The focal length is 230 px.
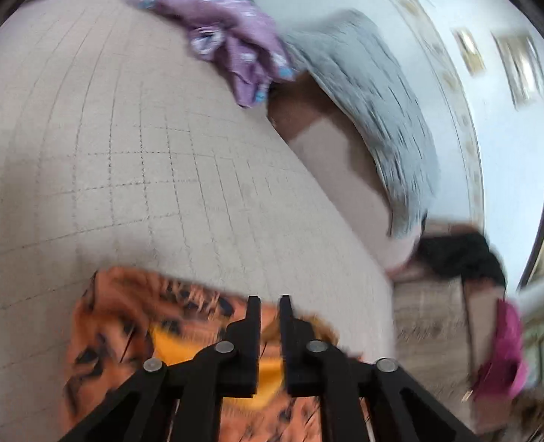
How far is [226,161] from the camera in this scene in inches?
11.49

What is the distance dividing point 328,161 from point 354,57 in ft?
0.893

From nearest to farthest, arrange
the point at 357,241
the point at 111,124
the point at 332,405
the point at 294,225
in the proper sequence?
the point at 332,405 → the point at 111,124 → the point at 294,225 → the point at 357,241

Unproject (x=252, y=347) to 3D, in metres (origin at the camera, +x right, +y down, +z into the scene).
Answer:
(-0.007, 0.046, 0.074)

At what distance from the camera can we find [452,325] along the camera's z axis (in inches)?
24.68

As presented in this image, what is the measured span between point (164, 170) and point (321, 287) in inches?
11.81

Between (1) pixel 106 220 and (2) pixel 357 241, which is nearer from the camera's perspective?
(1) pixel 106 220

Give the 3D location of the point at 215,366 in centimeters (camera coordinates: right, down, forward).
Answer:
(-1.8, 4.6, 6.1)

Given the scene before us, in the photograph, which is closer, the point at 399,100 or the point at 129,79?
the point at 129,79

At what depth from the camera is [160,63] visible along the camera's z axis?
0.247 meters

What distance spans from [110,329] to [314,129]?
53.3 cm

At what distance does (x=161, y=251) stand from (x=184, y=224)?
3.8 centimetres

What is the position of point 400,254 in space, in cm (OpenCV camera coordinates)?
(48.8, 11.8, 77.2)

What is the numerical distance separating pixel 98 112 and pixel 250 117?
0.941 feet

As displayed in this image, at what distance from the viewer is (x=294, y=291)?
308 millimetres

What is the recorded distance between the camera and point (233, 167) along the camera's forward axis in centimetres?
29.9

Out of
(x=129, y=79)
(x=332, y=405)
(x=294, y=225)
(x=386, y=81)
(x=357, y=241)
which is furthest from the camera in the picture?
(x=357, y=241)

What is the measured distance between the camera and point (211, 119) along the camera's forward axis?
0.299 m

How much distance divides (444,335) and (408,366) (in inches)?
7.41

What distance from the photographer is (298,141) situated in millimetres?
531

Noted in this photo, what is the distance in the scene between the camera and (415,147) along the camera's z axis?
515 mm

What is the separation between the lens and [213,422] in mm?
40

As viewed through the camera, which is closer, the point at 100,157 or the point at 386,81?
the point at 100,157
